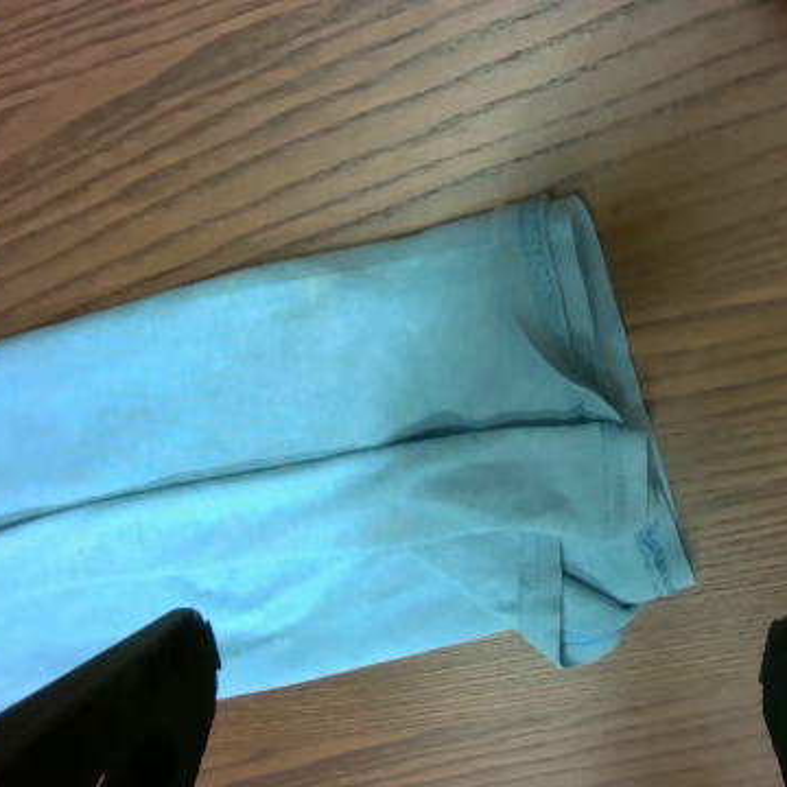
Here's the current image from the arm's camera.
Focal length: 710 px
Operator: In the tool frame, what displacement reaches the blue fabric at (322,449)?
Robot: 0.064 metres to the left, 0.061 metres down, 0.163 metres forward
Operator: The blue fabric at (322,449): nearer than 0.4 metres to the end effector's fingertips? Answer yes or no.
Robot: yes
